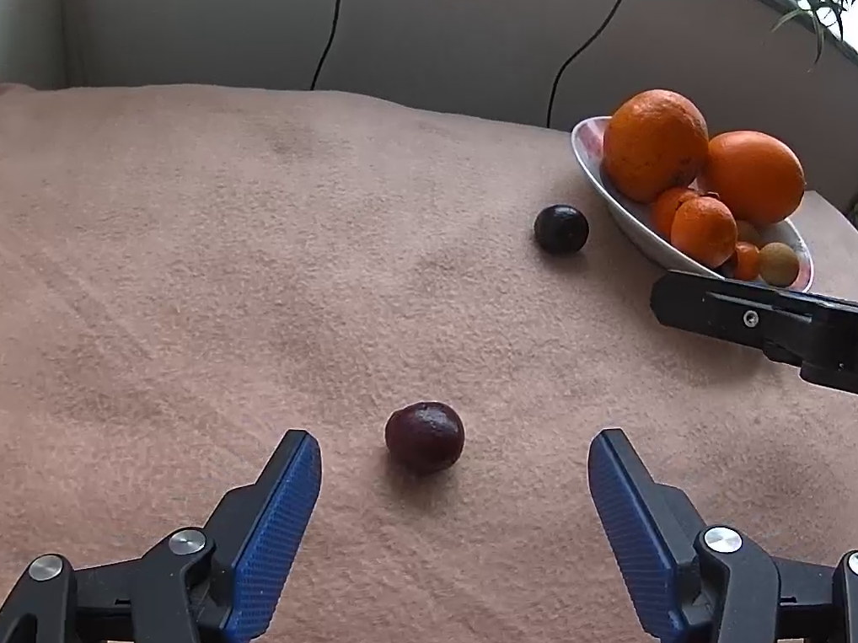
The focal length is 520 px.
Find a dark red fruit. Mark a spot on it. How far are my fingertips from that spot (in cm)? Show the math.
Where the fingertips would meet: pixel (454, 439), depth ≈ 13.1 cm
Dark red fruit: pixel (425, 434), depth ≈ 15.0 cm
Ahead = object depth − fingertip depth = 15.0 − 13.1 = 1.9 cm
Right of the fingertips ≈ -0.9 cm
Down from the fingertips ≈ 0.4 cm
Straight-line distance = √(ahead² + right² + down²) = √(1.9² + (-0.9)² + 0.4²) = 2.1 cm
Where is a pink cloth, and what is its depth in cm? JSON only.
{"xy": [83, 316], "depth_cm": 16.0}
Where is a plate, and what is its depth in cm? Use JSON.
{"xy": [584, 133], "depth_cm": 31.2}
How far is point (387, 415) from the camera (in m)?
0.172
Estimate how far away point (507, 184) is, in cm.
29.5
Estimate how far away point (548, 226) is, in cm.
25.3
